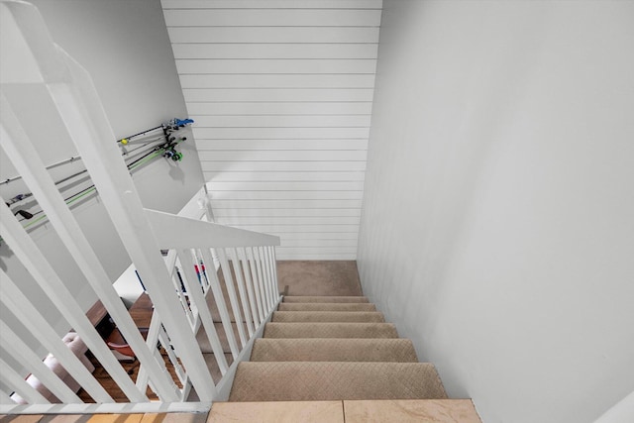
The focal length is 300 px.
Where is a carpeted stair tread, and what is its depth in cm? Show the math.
Position in the image: (334, 381)
Opposite edges: (235, 381), (439, 381)
Apparent span = 439 − 235 = 204 px
Actual span ≈ 102.6 cm
Depth = focal length × actual span ÷ apparent span = 300 × 102.6 ÷ 204 = 150.9 cm
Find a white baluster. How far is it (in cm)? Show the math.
Position in the image: (202, 306)
Opposite edges: (182, 250), (225, 372)
Apparent span = √((225 − 182)² + (372 − 250)²) = 129 px
Actual span ≈ 51.4 cm
Depth = focal length × actual span ÷ apparent span = 300 × 51.4 ÷ 129 = 119.5 cm
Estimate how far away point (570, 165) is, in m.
0.881
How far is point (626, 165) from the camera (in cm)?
76.4
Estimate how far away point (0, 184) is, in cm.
146.9
